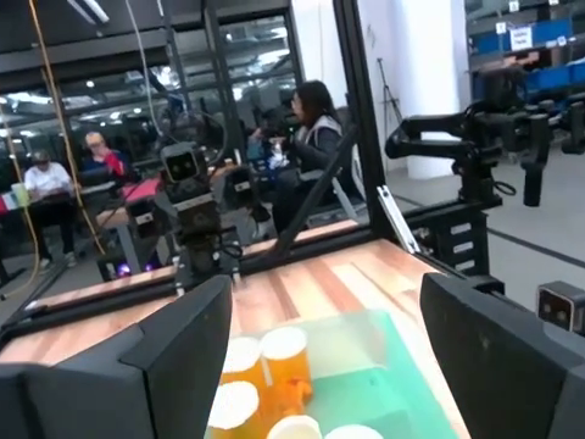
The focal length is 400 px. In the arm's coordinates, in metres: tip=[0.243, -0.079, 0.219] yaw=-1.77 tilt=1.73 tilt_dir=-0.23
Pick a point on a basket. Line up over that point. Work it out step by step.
Basket: pixel (389, 355)
Spot straight below the gripper: below the image
Offset right in the image: about 0.056 m
Offset up in the image: about 0.282 m
Image right, in the arm's axes = (cos(yaw), sin(yaw)) = (cos(-1.77), sin(-1.77)) = (-0.198, -0.980)
Image up, in the arm's axes = (-sin(yaw), cos(yaw)) = (0.980, -0.198)
Move = offset right * image right + offset up * image up = 0.056 * (-0.198, -0.980) + 0.282 * (0.980, -0.198) = (0.265, -0.111) m
Target = tip + move = (0.243, -0.079) + (0.265, -0.111) = (0.508, -0.190) m
Length of the move = sqrt(0.265^2 + (-0.111)^2) = 0.287 m
Lined up before the move (within 0.02 m)? 0.287 >= 0.02, so no
